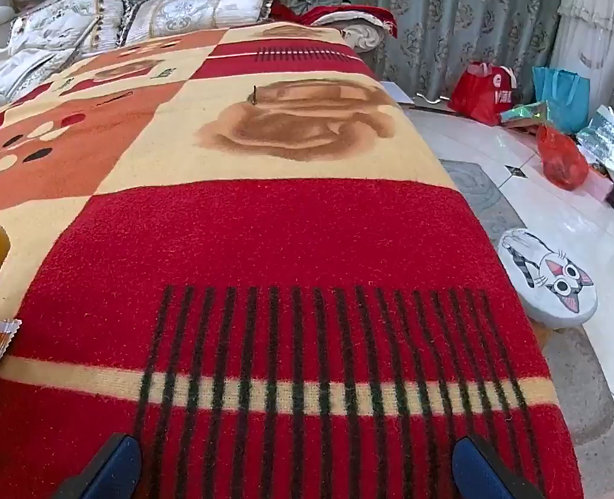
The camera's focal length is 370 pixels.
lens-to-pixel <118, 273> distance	153 mm
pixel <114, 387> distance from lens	110 mm
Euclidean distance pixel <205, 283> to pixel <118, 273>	45 mm
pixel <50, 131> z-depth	325 mm
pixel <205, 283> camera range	148 mm
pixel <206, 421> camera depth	104 mm
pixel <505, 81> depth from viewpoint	1650 mm
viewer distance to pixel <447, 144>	1465 mm
